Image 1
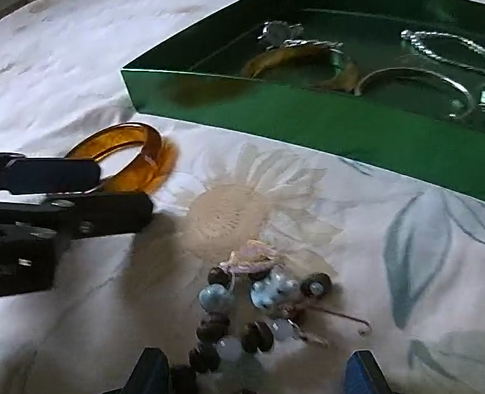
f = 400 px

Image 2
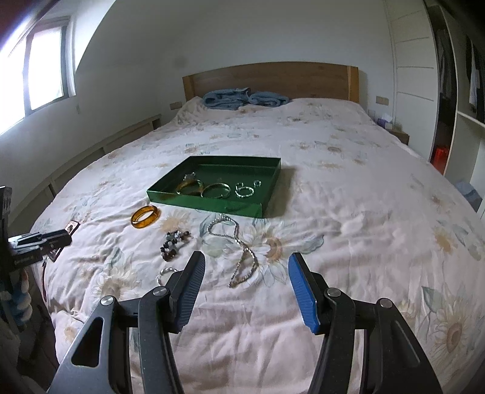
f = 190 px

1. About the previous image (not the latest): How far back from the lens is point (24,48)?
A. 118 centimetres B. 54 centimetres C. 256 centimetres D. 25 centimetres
B
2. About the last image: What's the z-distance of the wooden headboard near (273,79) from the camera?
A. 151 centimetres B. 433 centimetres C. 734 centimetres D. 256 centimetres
A
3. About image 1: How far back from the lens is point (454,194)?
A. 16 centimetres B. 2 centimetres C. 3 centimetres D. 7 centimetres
A
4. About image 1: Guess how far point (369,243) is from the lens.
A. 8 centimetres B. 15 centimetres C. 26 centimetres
B
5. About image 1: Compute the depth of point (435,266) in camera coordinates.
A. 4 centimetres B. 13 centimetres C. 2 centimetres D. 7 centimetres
B
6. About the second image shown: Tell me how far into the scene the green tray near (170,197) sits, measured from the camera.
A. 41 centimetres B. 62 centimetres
A
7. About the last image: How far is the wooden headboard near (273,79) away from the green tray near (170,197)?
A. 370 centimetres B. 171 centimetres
B
